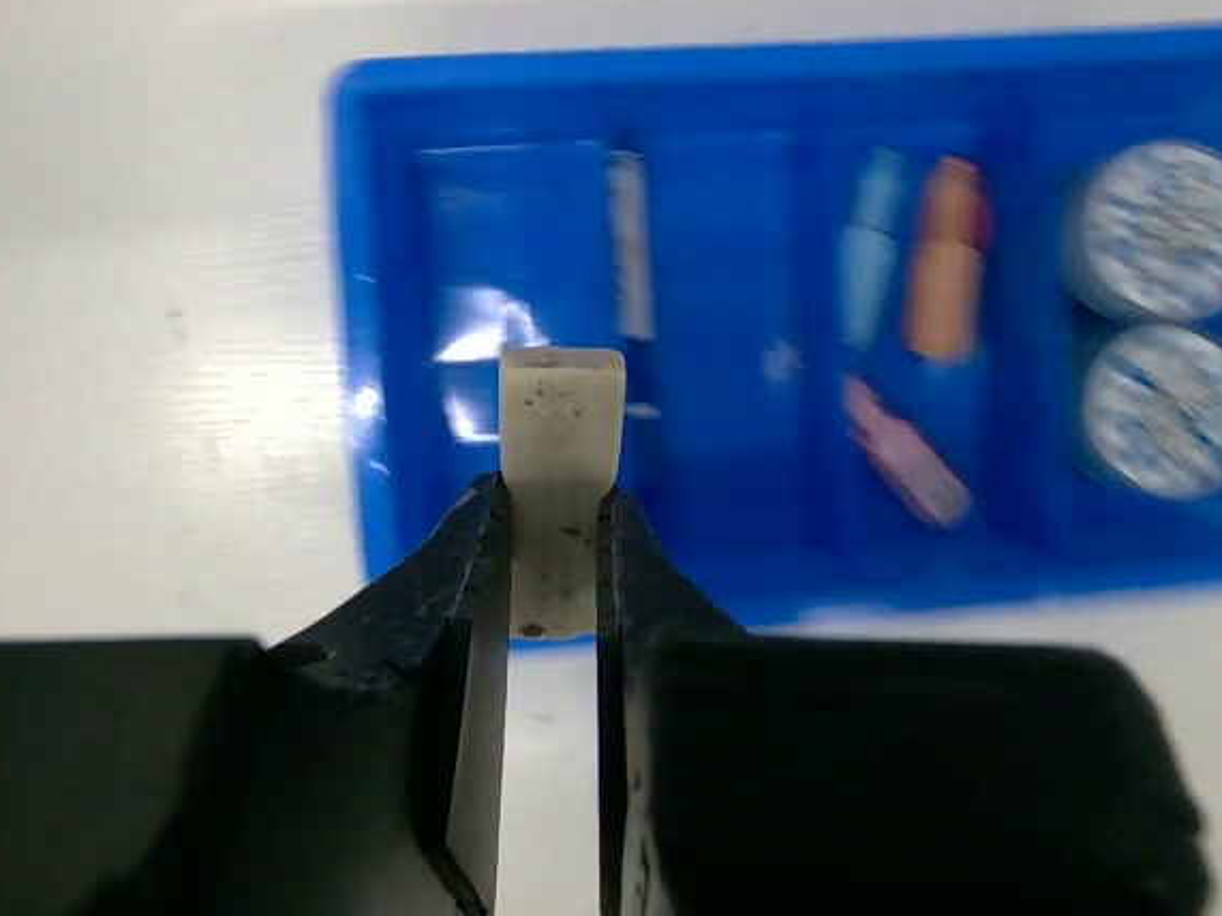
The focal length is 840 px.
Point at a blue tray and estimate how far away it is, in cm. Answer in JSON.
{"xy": [471, 157], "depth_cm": 34.3}
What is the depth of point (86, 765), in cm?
3.1
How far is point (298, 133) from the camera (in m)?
0.344
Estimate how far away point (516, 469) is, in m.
0.135
